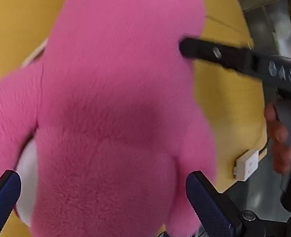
Operator: i need the depth for the surface at (14, 87)
No need to be exact.
Robot: Close to 6 inches.
Operator: how much further back is the surface at (253, 149) compared to the surface at (258, 77)
No need to be exact.
Robot: 13 inches more distance.
Operator: Depth to the surface at (208, 51), please. No need to be exact.
Robot: It's 7 inches away.
Operator: distance camera the surface at (229, 17)
No need to be exact.
Robot: The surface at (229, 17) sits about 20 inches away.
Operator: distance from camera to the surface at (56, 96)? No need to be exact.
Robot: About 6 inches.
